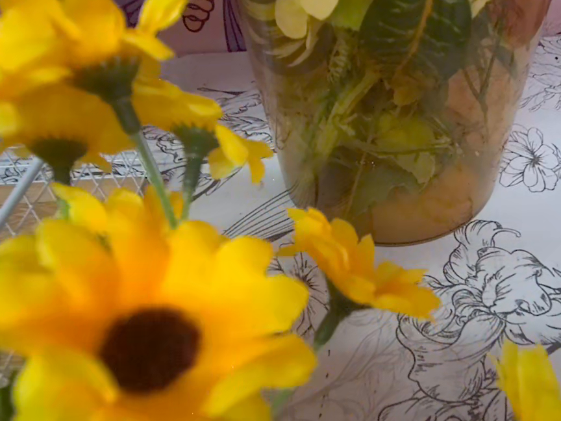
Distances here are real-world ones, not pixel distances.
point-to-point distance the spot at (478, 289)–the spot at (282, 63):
14.3 cm
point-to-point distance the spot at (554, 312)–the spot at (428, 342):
6.7 cm
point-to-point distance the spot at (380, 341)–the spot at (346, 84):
11.4 cm
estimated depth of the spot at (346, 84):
18.5 cm
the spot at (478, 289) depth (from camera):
21.4 cm
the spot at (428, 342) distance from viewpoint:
20.2 cm
